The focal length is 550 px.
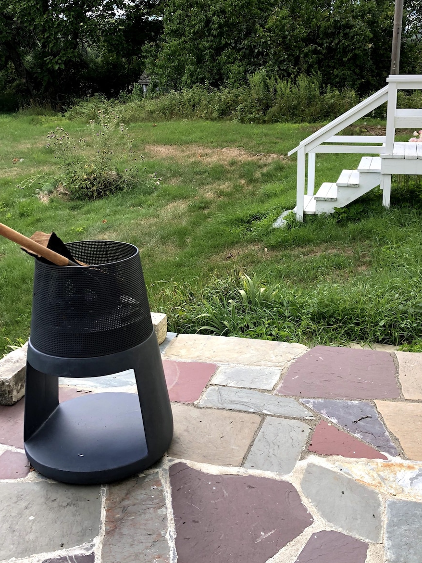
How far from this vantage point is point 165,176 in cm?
944

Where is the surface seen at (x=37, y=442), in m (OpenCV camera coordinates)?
(-0.71, 0.66, 2.34)

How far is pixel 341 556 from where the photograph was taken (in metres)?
1.81

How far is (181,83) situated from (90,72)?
584 centimetres

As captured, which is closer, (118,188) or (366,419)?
(366,419)

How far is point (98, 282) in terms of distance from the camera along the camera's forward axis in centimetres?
200

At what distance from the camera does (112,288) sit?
203 cm

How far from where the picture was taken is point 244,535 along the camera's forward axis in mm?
1919

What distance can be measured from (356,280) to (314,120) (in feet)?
31.7

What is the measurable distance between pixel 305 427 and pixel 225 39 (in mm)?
15895

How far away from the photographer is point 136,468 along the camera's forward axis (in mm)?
2219

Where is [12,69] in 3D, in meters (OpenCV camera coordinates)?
(-8.21, -8.74, 22.58)

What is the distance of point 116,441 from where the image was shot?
2.34 metres

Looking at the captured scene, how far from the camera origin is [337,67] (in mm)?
15686

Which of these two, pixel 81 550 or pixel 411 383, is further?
pixel 411 383

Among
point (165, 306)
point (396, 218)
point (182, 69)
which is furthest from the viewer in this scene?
point (182, 69)

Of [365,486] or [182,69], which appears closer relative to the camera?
[365,486]

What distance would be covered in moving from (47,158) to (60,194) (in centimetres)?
276

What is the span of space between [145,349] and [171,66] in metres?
16.6

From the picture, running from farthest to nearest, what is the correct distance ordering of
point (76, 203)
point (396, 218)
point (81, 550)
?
point (76, 203) → point (396, 218) → point (81, 550)

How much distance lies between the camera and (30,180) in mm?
9280

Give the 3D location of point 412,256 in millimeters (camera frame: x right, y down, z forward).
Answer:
(1898, -232, 5134)

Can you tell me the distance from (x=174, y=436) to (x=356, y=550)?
0.94 m
